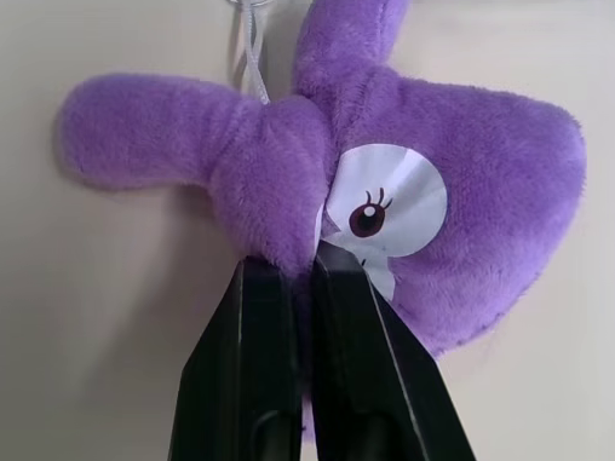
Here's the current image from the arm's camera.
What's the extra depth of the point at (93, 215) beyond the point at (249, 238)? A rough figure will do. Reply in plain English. The extra depth of the point at (93, 215) over the point at (249, 238) is 2 centimetres.
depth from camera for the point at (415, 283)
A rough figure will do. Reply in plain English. The z-distance from the camera to the point at (415, 283) is 10 centimetres.
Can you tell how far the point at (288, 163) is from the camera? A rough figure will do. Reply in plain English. From where the picture was taken, the point at (288, 163) is about 9 centimetres away.
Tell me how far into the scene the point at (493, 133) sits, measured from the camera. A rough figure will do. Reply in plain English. The distance between the lens and the point at (493, 133) is 10 centimetres.
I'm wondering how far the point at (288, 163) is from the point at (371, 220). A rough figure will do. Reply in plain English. The 3D distance between the point at (371, 220) and the point at (288, 163) comes to 2 centimetres.
